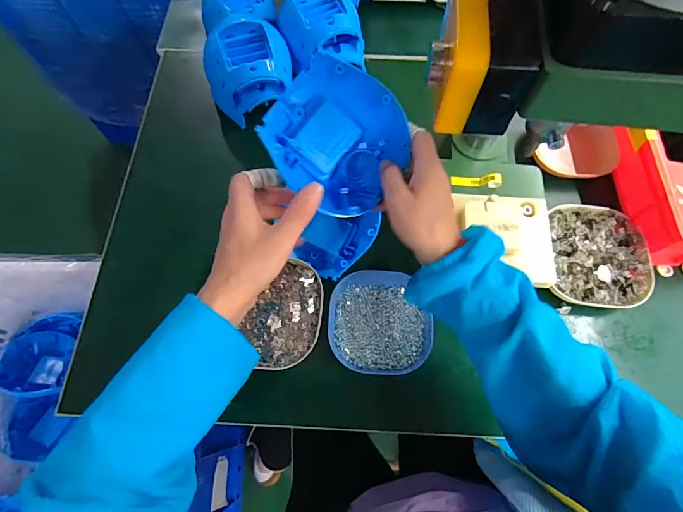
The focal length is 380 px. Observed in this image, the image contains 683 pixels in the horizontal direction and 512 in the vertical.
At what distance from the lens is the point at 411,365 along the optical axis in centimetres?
46.3

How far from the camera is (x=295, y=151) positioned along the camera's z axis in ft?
1.238

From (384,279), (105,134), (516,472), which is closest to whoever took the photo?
(516,472)

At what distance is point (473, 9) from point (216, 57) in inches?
16.62

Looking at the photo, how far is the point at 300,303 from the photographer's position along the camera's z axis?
0.479m

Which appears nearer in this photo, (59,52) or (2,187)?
(59,52)

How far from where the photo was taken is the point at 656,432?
26.9 cm

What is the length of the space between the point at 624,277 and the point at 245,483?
1.063m

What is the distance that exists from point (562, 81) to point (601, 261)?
1.221 ft

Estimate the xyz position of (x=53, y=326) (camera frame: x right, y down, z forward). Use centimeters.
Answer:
(-58.9, 14.4, 77.1)

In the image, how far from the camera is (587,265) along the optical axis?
1.644ft

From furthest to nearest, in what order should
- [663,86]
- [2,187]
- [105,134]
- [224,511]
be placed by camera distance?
[105,134]
[2,187]
[224,511]
[663,86]

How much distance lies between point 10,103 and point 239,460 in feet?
5.154

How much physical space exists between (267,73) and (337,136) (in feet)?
0.760

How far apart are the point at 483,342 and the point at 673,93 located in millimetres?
220

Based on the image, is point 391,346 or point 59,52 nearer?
point 391,346

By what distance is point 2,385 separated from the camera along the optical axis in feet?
2.315

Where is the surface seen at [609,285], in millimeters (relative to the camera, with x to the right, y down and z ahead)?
(349, 38, 490)

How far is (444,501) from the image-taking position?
1.396 ft

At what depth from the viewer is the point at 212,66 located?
1.786 feet

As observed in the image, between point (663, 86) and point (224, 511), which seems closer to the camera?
point (663, 86)

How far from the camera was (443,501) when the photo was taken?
426mm

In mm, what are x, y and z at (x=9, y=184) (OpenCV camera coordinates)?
(-1149, -248, 1304)
